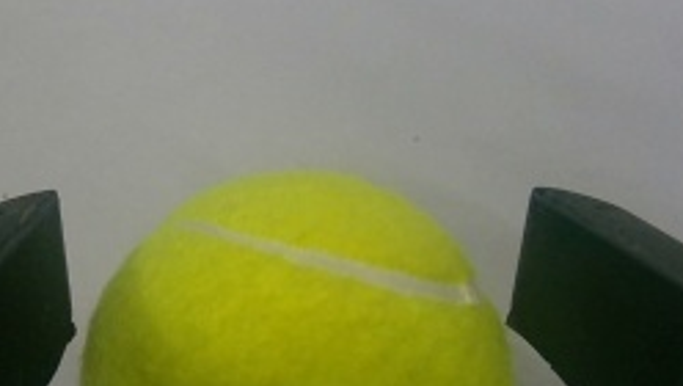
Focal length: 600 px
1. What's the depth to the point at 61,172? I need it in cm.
15.5
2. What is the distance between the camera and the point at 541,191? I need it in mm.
103
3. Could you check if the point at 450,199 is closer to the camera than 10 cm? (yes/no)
No
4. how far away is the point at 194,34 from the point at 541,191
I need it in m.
0.113
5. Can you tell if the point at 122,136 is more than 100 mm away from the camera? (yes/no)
Yes
